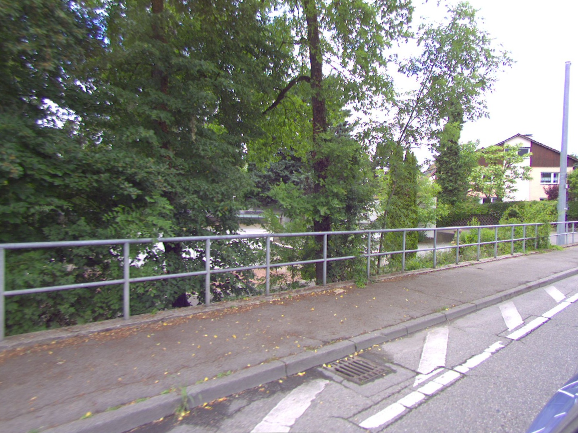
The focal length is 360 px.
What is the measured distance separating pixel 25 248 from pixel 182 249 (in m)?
2.19

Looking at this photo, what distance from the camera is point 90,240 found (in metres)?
4.22

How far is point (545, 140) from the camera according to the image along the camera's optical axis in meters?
37.3

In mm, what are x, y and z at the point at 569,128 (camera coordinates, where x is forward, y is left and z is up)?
(17161, -13198, 4012)

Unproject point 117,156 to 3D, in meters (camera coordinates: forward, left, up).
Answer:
(5.39, 2.62, 0.88)

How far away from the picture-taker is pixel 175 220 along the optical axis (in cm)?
541

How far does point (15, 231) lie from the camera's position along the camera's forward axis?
438 centimetres

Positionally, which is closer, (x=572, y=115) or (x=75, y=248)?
(x=75, y=248)

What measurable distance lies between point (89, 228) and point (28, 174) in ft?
3.51

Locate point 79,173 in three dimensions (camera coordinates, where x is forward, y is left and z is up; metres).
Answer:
(4.26, 2.53, 0.50)

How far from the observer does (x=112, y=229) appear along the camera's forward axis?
4705 millimetres

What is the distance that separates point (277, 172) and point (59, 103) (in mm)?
22043

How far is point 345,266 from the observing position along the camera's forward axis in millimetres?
8461

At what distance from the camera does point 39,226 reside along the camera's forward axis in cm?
439

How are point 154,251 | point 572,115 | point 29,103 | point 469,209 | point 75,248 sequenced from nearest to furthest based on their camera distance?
point 75,248 → point 29,103 → point 154,251 → point 572,115 → point 469,209

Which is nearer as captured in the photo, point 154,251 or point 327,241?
point 154,251

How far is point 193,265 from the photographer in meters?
5.58

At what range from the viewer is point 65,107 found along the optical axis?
4815 mm

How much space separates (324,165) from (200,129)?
9.11 feet

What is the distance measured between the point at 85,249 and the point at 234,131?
4.47m

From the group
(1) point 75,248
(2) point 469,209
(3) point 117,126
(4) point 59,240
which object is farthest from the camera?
(2) point 469,209

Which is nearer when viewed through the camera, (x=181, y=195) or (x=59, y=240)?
(x=59, y=240)

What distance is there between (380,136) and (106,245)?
555cm
